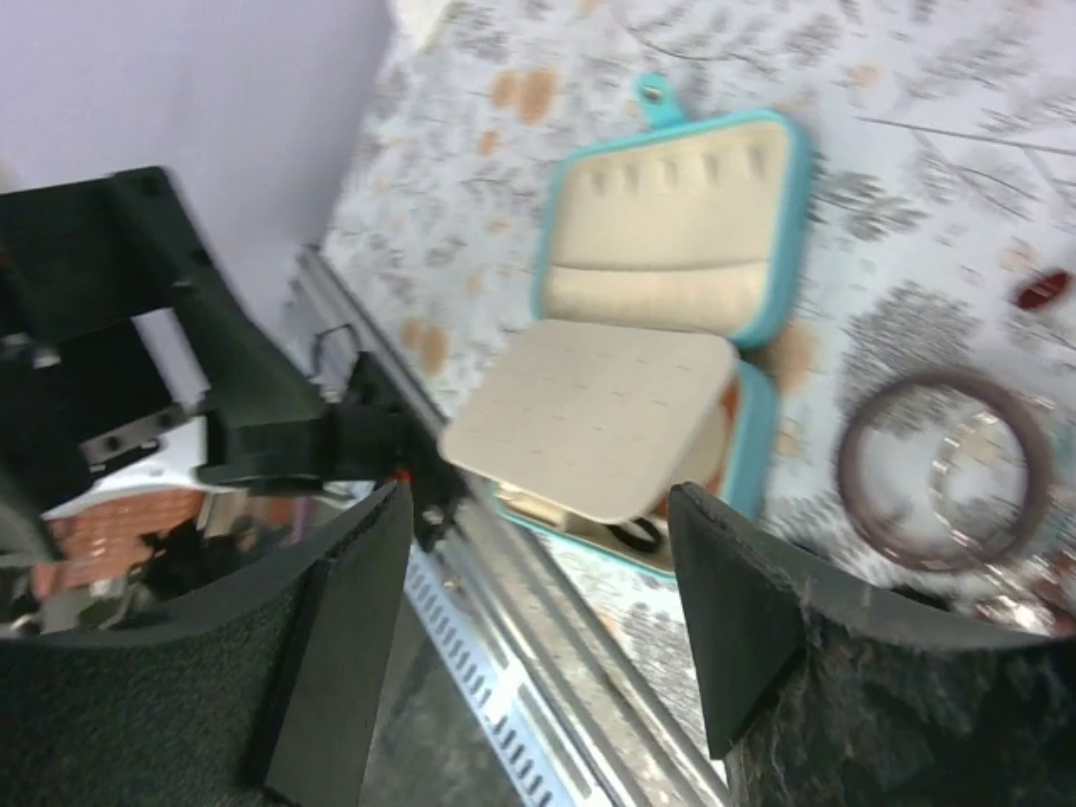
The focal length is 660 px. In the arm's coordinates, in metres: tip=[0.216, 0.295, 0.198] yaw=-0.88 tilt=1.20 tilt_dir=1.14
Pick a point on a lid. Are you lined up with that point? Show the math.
Lid: pixel (589, 416)
Where the gripper would land if it went straight down: (876, 494)
Error right in the image ≈ -0.106 m
Error up in the image ≈ 0.037 m
Image right, in the arm's axes = (cos(yaw), sin(yaw)) = (cos(-0.88), sin(-0.88)) = (0.637, -0.771)
Image up, in the arm's axes = (-sin(yaw), cos(yaw)) = (0.771, 0.637)
Move = error right · image right + error up · image up = -0.106 · (0.637, -0.771) + 0.037 · (0.771, 0.637) = (-0.039, 0.105) m
Target = tip + move = (0.216, 0.295) + (-0.039, 0.105) = (0.177, 0.400) m
Length of the move = √((-0.039)² + 0.105²) = 0.112 m
Lined up (within 0.02 m)? 0.112 ≥ 0.02, so no
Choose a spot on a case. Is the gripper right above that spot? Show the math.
Case: pixel (626, 395)
Where the gripper would land if it went straight down: (876, 494)
Error right in the image ≈ -0.089 m
Error up in the image ≈ 0.046 m
Image right, in the arm's axes = (cos(yaw), sin(yaw)) = (cos(-0.88), sin(-0.88)) = (0.637, -0.771)
Image up, in the arm's axes = (-sin(yaw), cos(yaw)) = (0.771, 0.637)
Move = error right · image right + error up · image up = -0.089 · (0.637, -0.771) + 0.046 · (0.771, 0.637) = (-0.021, 0.098) m
Target = tip + move = (0.216, 0.295) + (-0.021, 0.098) = (0.195, 0.393) m
Length of the move = √((-0.021)² + 0.098²) = 0.100 m
Lined up (within 0.02 m)? 0.100 ≥ 0.02, so no
